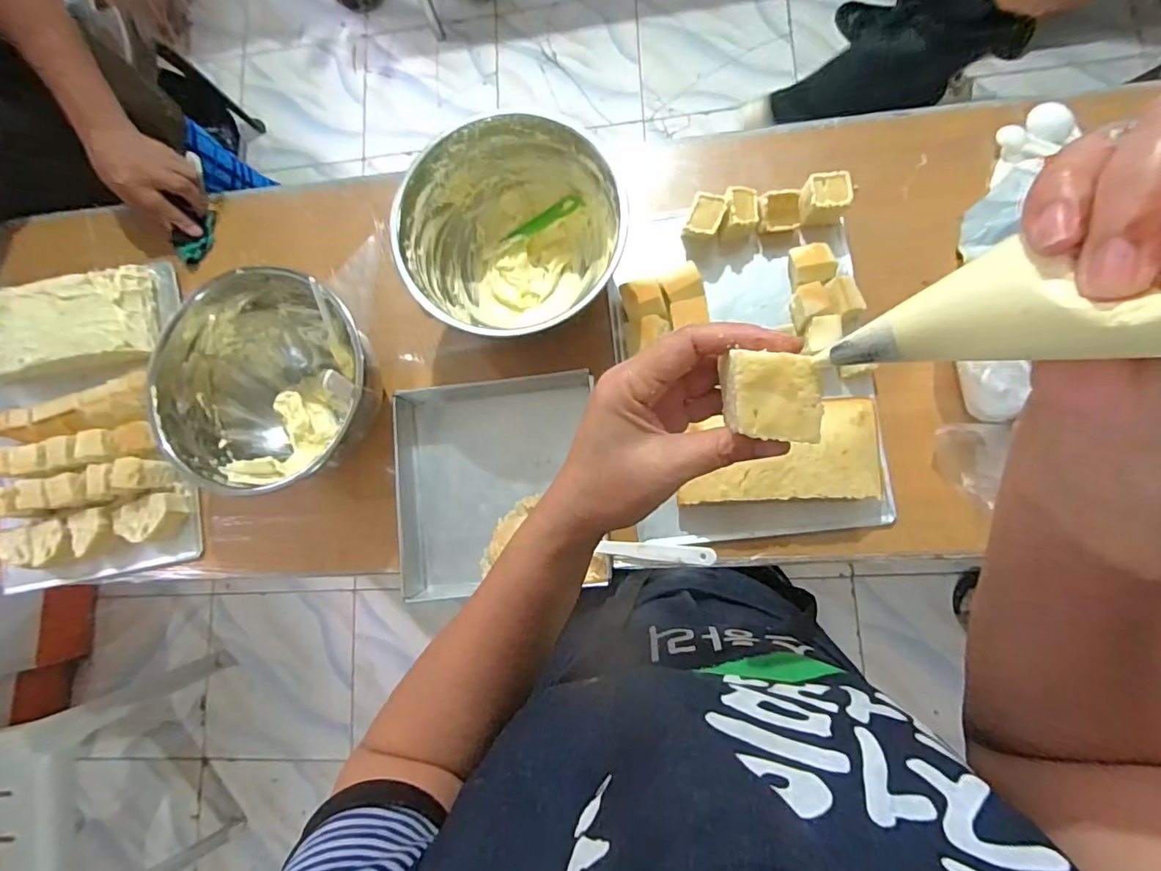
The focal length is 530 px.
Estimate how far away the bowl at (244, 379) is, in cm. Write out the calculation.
Endpoints: (258, 267), (258, 493)
Physical span ≈ 23.6 cm
Apparent span = 493 - 267 = 226 px
Distance from the camera = focal length × physical span / apparent span = 530 × 23.6 / 226 = 55.3 cm
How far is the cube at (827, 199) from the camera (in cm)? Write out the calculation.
Endpoints: (827, 172), (827, 226)
Physical span ≈ 5.4 cm
Apparent span = 226 - 172 = 54 px
Distance from the camera = focal length × physical span / apparent span = 530 × 5.4 / 54 = 53.0 cm
